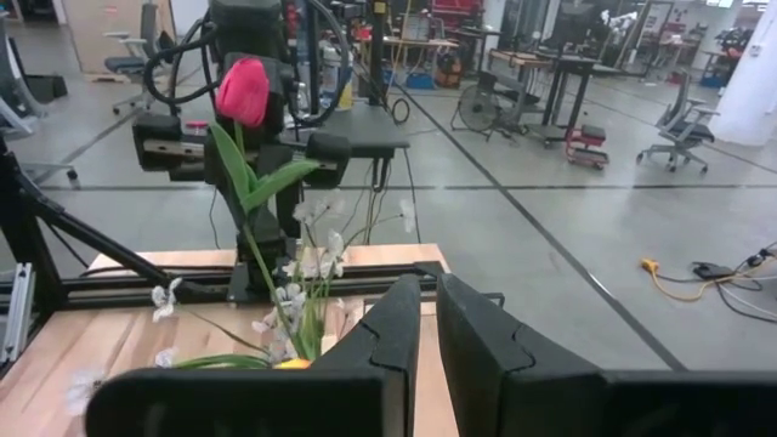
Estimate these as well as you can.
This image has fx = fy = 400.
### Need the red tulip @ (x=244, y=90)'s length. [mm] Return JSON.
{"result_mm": 47}

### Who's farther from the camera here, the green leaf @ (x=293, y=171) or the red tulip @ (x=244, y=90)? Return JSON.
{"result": "green leaf"}

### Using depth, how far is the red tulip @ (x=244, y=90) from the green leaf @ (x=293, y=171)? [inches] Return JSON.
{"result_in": 3.2}

